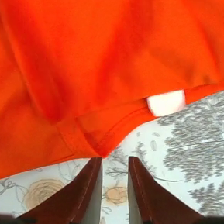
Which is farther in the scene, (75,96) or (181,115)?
(181,115)

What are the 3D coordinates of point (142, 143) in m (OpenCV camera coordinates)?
(0.024, 0.025, 0.243)

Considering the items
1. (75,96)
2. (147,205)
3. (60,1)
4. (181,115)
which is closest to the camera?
(147,205)

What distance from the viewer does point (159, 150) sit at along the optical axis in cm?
24.6

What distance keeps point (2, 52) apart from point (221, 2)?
148 millimetres

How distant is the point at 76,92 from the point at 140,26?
0.063 metres

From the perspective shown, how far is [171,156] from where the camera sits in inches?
9.79

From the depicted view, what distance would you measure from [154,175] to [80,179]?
15.3 cm

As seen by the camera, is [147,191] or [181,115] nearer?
[147,191]

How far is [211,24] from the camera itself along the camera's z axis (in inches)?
7.76

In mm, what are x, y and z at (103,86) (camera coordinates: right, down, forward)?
(-6, -18, 216)

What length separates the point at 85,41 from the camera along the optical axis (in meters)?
0.206

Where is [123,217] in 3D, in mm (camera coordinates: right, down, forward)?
(10, 91, 261)

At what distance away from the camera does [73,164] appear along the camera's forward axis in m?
0.242

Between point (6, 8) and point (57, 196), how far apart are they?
0.476 ft

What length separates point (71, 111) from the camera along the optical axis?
221 millimetres

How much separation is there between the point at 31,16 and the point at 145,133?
119 millimetres

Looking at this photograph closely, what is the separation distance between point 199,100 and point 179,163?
0.055 meters

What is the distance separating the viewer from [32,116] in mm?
221

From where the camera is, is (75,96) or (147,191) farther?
(75,96)

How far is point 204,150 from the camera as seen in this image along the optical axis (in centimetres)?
25.0

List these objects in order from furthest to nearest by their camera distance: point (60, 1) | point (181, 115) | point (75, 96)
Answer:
point (181, 115)
point (75, 96)
point (60, 1)

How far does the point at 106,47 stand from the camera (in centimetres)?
20.8
